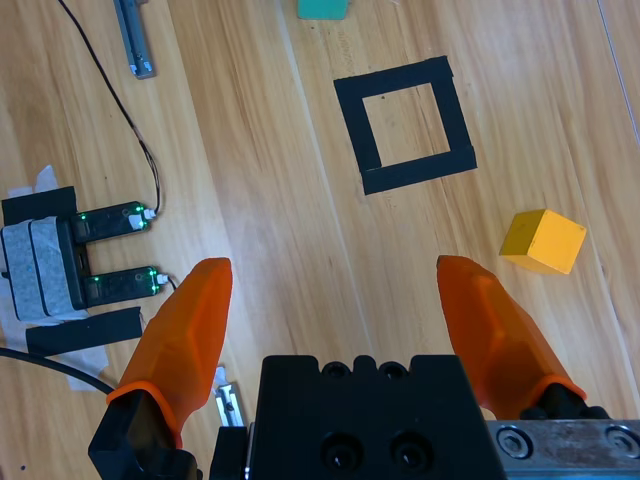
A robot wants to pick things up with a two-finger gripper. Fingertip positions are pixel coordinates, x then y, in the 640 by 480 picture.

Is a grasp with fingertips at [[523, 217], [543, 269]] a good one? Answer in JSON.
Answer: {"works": false, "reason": "too_narrow"}

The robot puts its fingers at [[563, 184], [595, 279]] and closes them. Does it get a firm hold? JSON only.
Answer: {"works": false, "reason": "misses"}

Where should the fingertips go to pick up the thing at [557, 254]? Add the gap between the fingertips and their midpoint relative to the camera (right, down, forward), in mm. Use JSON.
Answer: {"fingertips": [[521, 193], [545, 292]], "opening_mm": 86, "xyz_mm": [181, -4, 330]}

